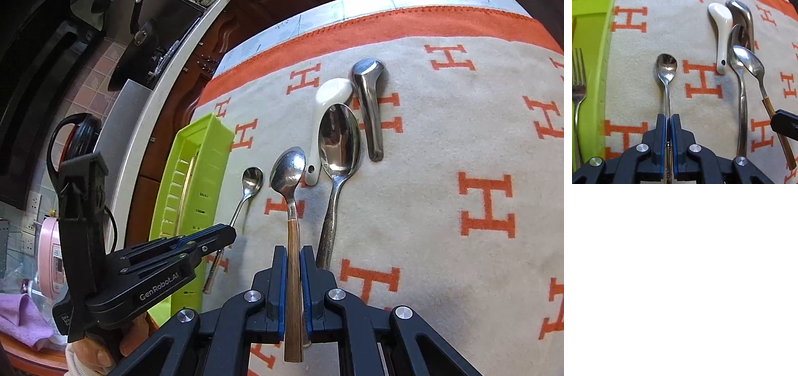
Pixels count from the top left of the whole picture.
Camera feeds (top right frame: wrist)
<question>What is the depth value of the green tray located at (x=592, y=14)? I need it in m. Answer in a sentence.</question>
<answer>The range from the camera to the green tray located at (x=592, y=14) is 0.148 meters.</answer>
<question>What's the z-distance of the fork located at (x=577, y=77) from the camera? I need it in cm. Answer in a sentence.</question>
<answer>The fork located at (x=577, y=77) appears at a camera distance of 12.9 centimeters.</answer>
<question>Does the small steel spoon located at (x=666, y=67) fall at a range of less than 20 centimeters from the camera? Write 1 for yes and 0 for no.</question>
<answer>1</answer>
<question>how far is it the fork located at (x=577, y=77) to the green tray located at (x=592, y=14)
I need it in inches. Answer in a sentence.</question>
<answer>Taking depth into account, the fork located at (x=577, y=77) and the green tray located at (x=592, y=14) are 3.5 inches apart.</answer>
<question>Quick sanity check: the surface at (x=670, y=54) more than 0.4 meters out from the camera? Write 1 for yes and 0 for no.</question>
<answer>0</answer>
